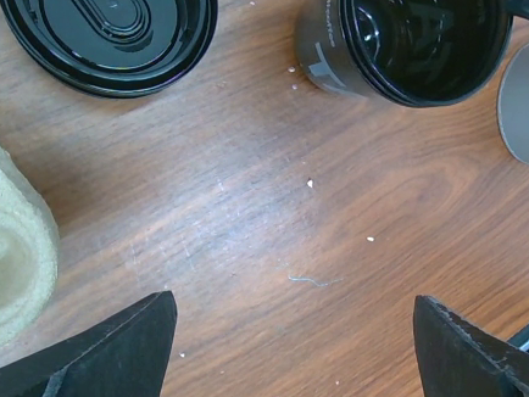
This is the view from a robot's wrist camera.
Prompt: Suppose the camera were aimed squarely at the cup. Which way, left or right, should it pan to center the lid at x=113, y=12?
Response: left

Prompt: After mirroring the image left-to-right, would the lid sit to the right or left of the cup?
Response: right

